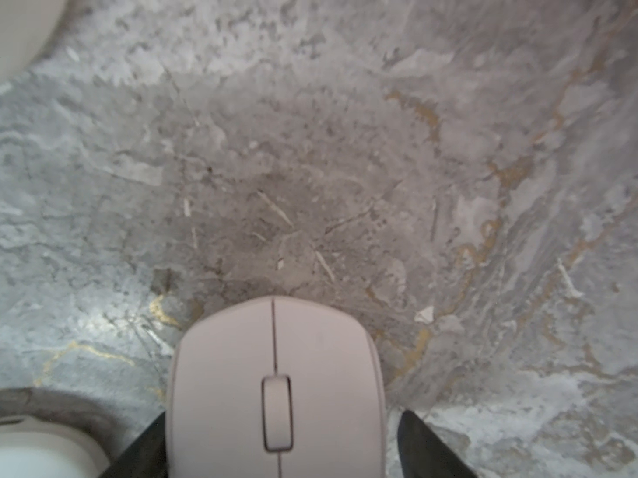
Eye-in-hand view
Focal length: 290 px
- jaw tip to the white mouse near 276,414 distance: 31mm
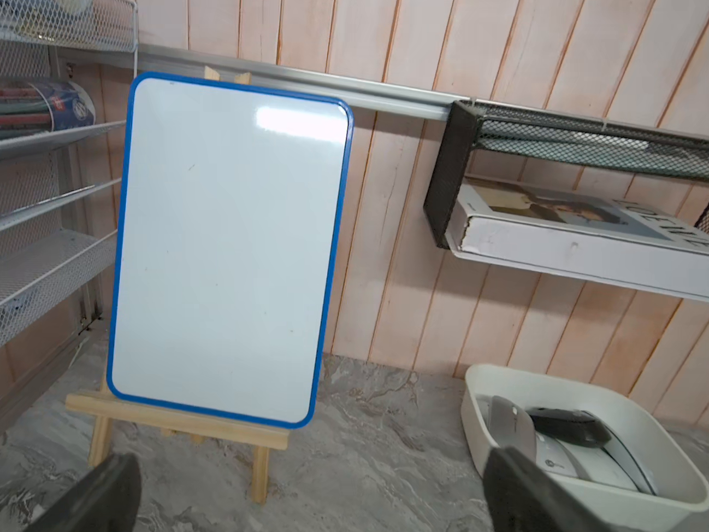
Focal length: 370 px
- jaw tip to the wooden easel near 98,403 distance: 346mm
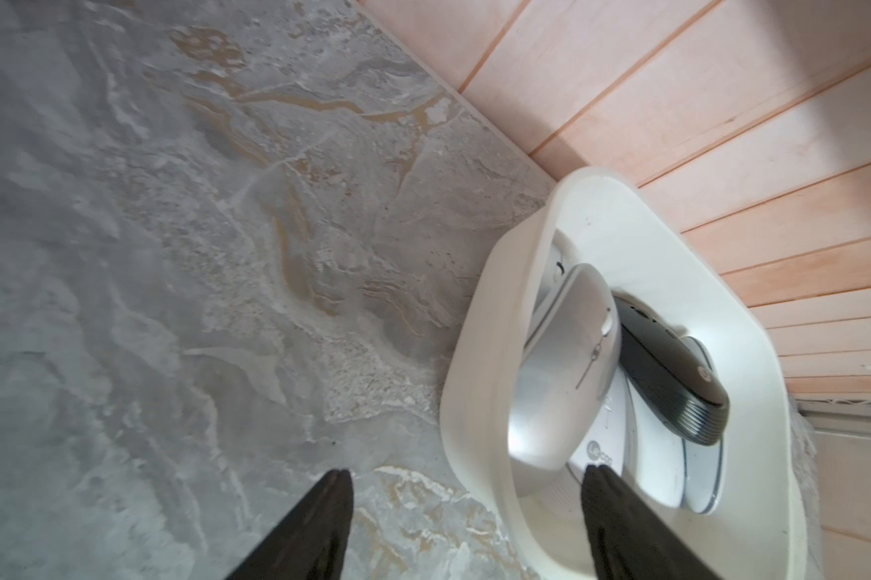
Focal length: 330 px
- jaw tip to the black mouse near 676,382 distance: 154mm
